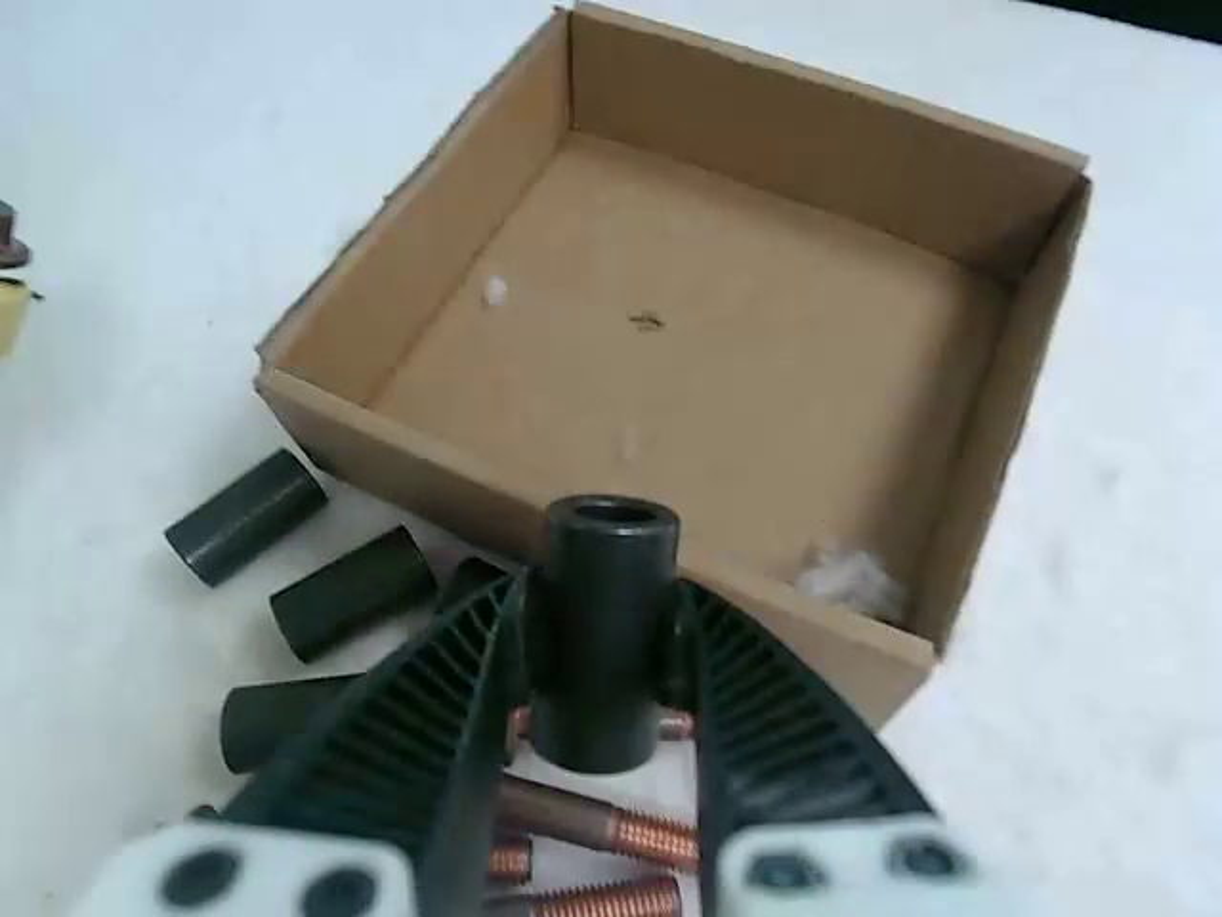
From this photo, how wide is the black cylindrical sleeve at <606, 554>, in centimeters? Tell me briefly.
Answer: The black cylindrical sleeve at <606, 554> is approximately 2.1 cm in width.
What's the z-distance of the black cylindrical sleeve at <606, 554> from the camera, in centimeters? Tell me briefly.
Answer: The distance between the lens and the black cylindrical sleeve at <606, 554> is 11.9 cm.
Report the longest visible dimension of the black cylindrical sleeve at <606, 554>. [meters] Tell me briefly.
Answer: From one end to the other, the black cylindrical sleeve at <606, 554> is roughly 0.042 m.
